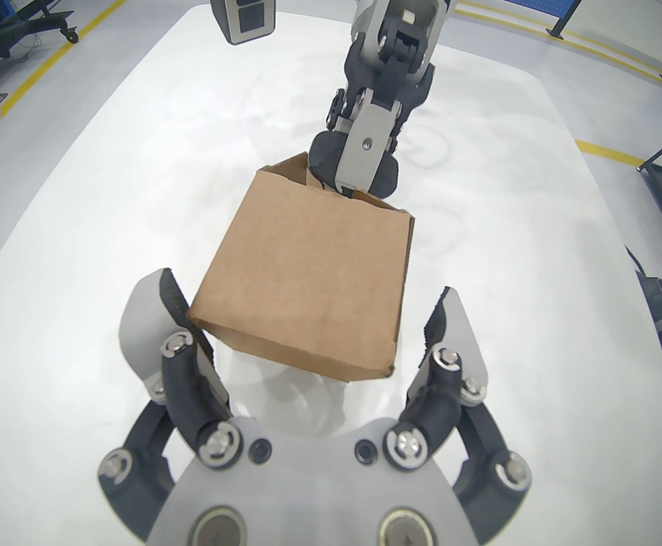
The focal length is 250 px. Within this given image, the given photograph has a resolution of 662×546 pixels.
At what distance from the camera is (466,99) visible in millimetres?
323

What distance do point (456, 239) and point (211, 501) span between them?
24.3cm

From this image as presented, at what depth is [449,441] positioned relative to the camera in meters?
0.154

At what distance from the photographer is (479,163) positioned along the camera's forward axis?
0.887 feet

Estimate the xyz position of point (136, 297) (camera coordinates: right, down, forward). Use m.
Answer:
(-0.064, 0.007, 0.086)

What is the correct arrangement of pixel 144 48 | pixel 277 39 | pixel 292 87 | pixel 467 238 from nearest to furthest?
pixel 467 238 → pixel 292 87 → pixel 277 39 → pixel 144 48

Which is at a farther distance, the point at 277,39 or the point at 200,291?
the point at 277,39

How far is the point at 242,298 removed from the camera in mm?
93

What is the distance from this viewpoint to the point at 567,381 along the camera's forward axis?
0.178m

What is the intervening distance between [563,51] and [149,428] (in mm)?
3420

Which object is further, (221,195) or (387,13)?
(221,195)

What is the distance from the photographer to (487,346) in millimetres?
184

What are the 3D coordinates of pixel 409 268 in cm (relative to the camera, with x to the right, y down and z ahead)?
(7.7, -0.7, 20.5)

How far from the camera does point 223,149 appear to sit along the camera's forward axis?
238 millimetres

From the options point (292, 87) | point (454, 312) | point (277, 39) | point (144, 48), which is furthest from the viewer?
point (144, 48)

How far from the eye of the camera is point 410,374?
169mm

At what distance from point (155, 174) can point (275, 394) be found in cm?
21.4

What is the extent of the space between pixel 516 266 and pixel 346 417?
0.201 metres

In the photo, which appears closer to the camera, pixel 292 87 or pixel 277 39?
pixel 292 87

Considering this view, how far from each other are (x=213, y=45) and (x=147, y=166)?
230 millimetres

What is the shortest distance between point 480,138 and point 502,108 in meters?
0.100

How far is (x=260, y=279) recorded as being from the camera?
0.097 m

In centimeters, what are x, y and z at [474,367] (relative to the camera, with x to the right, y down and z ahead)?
(5.4, 3.1, 8.3)
